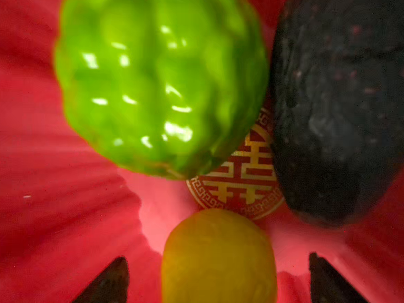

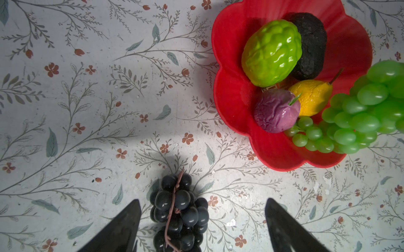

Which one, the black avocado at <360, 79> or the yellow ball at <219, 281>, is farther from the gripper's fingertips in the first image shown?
the black avocado
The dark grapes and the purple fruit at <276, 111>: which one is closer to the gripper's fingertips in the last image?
the dark grapes
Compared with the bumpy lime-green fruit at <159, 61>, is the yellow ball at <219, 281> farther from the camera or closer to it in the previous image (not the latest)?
farther
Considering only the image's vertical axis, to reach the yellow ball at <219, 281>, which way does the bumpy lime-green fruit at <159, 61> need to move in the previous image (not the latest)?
down
